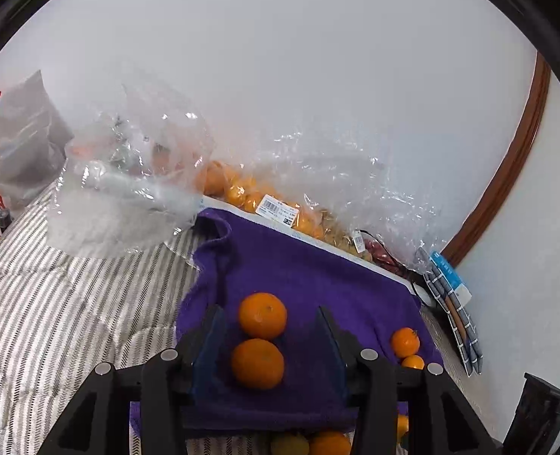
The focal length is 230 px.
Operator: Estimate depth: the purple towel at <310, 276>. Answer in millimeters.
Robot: 292 millimetres
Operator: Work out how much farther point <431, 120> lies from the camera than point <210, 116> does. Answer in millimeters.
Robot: 55 millimetres
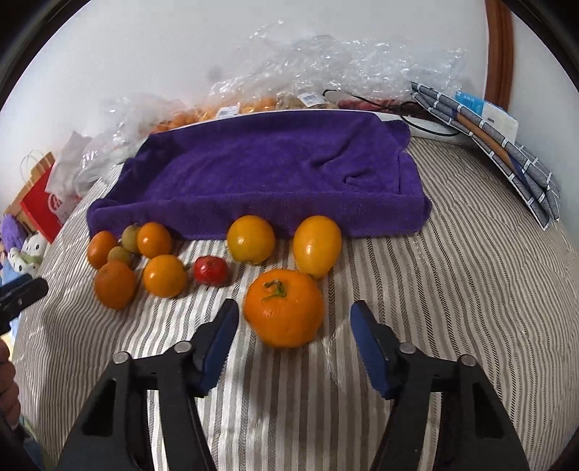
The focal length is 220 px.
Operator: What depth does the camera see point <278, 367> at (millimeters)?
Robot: 112 millimetres
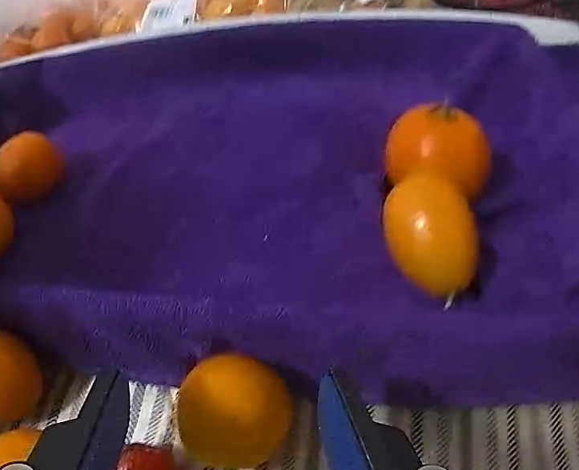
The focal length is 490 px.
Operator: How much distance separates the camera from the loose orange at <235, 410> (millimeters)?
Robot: 126 millimetres
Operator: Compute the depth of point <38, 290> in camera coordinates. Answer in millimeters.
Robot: 150 millimetres
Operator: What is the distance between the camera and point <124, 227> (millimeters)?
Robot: 215 millimetres
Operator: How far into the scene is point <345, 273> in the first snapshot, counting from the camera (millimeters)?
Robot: 314 millimetres
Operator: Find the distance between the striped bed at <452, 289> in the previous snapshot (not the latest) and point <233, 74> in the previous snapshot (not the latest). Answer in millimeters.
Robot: 520 millimetres
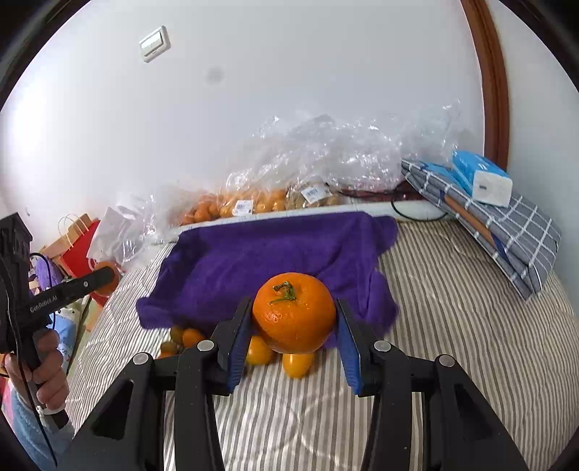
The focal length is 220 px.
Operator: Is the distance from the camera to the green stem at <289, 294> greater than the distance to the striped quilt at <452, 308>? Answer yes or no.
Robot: no
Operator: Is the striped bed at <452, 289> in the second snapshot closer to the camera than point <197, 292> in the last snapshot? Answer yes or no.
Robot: yes
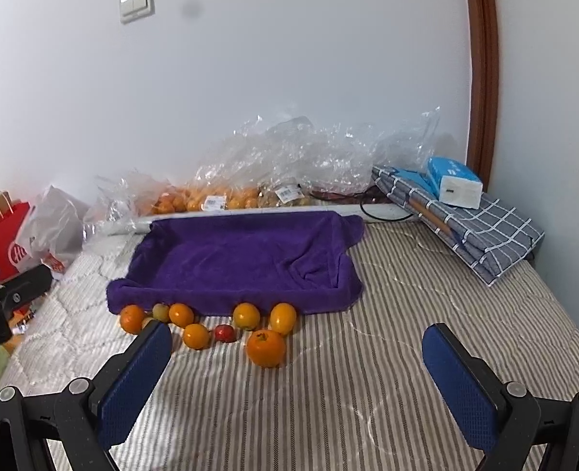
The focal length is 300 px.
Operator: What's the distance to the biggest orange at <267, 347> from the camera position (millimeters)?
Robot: 303 millimetres
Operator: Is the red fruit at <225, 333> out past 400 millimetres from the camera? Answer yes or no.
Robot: no
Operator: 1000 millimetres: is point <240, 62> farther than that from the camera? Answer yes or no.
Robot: no
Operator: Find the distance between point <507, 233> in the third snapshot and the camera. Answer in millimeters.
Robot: 179 millimetres
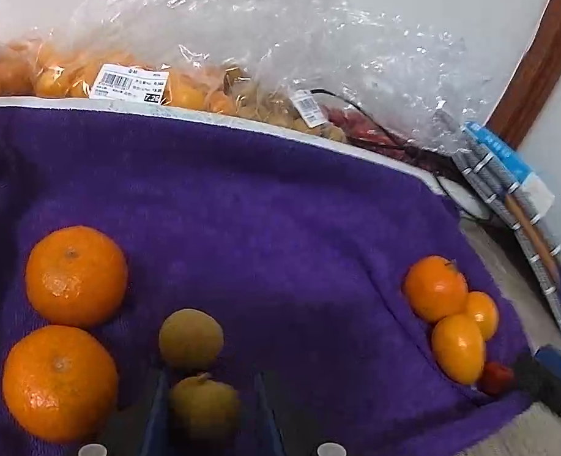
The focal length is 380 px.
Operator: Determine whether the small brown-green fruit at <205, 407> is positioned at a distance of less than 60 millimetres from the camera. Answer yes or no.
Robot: no
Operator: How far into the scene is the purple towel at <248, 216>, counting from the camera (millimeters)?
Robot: 229 millimetres
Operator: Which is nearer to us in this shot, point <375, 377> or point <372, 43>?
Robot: point <375, 377>
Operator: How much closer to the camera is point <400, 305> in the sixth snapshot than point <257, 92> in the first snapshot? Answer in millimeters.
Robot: 116 millimetres
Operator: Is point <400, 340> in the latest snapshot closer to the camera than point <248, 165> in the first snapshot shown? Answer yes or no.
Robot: yes
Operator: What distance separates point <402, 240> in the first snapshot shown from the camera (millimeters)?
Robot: 439 millimetres
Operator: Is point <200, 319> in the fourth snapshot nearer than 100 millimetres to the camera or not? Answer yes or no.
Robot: no
